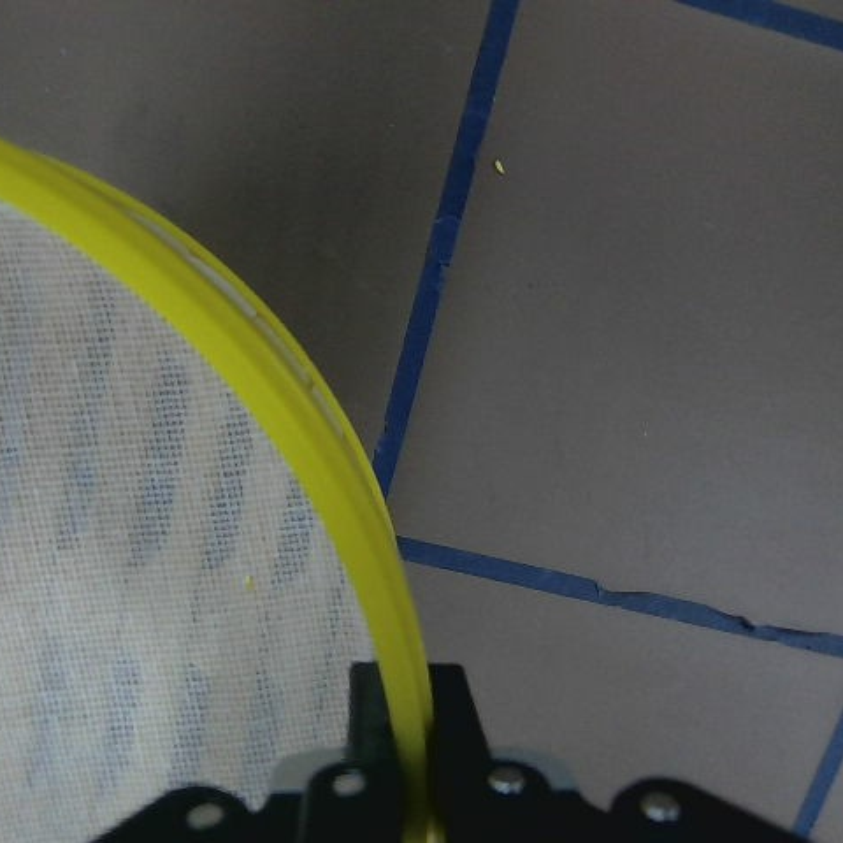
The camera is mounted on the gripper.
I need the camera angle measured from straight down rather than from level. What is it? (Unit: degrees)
14 deg
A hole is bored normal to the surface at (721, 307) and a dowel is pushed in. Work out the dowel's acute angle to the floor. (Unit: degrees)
90 deg
